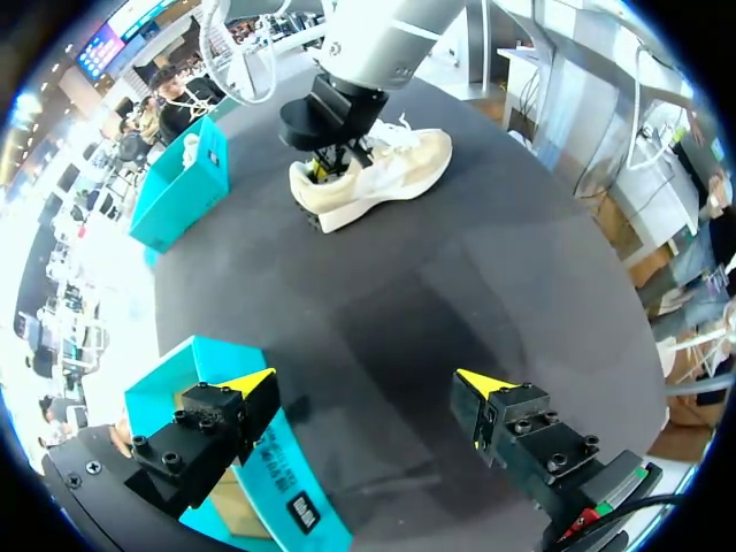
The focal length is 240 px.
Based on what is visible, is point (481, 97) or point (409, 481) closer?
point (409, 481)

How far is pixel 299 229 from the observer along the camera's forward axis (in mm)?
423

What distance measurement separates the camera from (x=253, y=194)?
1.615 feet

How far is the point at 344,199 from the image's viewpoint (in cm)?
34.8

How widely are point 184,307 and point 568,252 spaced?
0.767m

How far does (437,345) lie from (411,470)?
185 millimetres

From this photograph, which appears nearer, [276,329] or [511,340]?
[511,340]

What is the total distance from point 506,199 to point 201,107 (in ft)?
5.968

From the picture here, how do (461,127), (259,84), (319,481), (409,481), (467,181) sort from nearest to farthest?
(409,481), (319,481), (467,181), (461,127), (259,84)

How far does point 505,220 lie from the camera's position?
1.127 feet

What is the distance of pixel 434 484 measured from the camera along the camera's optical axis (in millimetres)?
240

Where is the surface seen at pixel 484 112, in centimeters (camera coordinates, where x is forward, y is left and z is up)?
(146.0, -97.0, 138.6)

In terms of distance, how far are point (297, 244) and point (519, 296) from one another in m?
0.370

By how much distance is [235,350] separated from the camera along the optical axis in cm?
30.0

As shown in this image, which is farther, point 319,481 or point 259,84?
point 259,84

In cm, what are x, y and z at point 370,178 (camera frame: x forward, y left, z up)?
(33.5, -0.7, 15.0)

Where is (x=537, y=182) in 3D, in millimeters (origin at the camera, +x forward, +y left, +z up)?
(351, -327, 189)

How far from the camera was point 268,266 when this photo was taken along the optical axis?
41.2cm

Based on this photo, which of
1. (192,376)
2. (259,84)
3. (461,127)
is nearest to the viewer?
(192,376)

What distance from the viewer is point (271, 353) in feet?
1.167

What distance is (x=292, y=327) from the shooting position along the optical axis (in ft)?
1.189

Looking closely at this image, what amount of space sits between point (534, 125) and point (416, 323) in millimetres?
1165

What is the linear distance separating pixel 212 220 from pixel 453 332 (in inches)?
22.90
